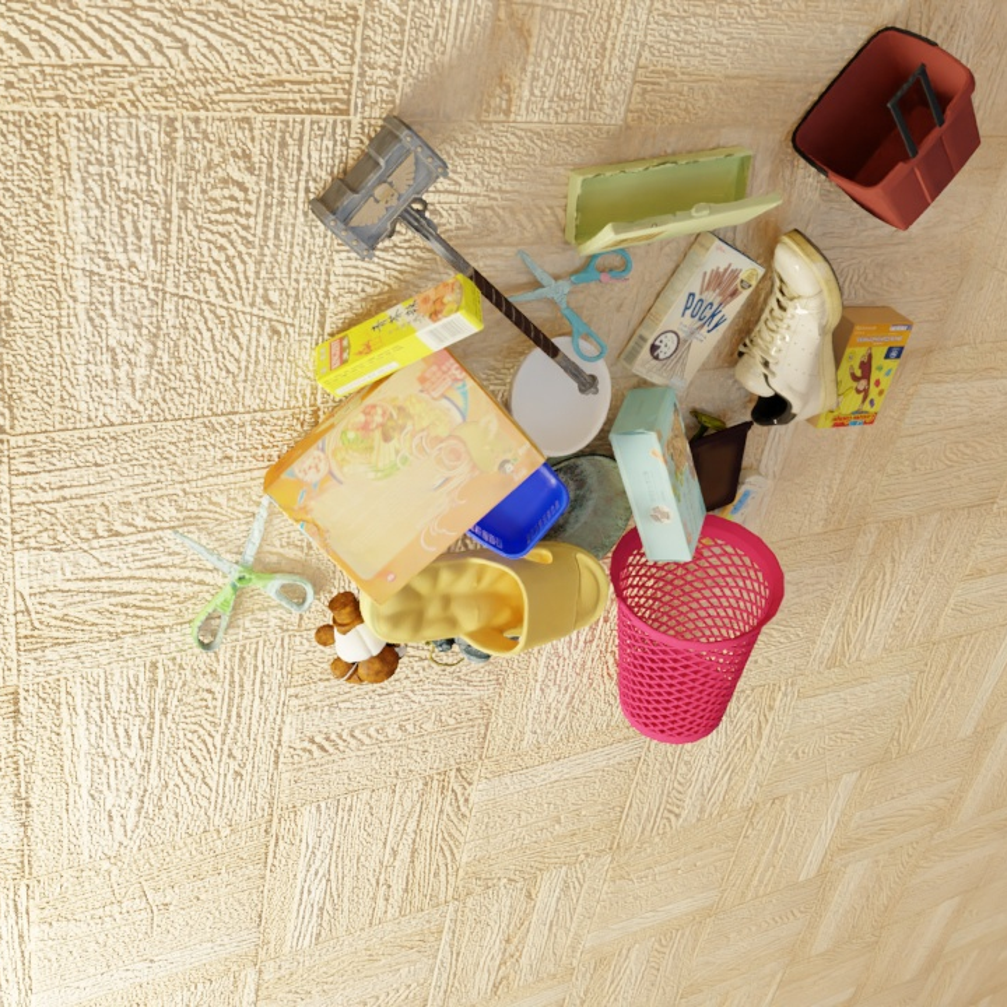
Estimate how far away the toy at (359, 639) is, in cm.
124.2
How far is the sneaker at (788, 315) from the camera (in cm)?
128.5
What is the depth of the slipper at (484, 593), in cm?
122.5
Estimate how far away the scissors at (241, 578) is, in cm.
115.6
